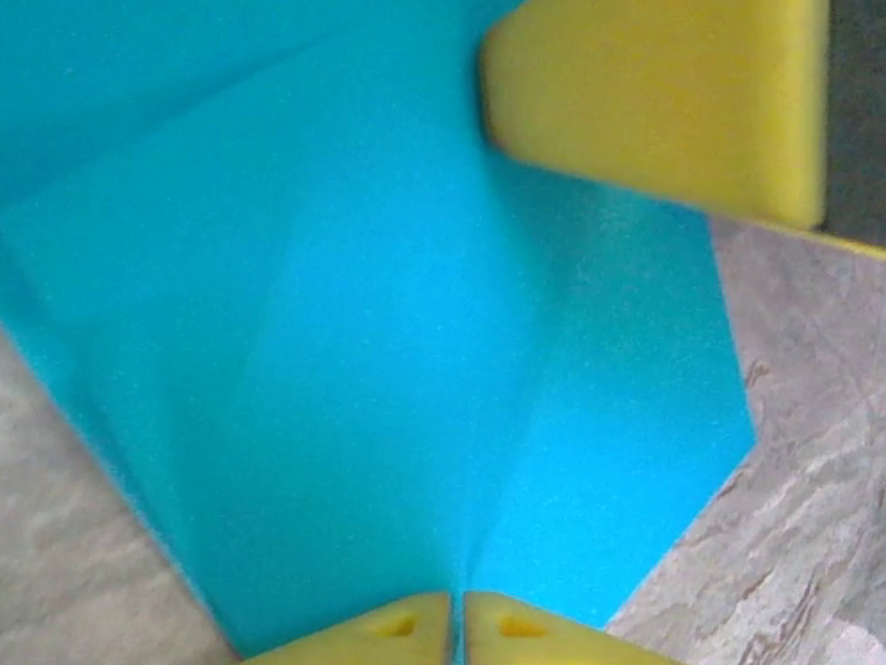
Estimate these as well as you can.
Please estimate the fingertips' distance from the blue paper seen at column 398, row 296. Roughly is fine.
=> roughly 45 mm
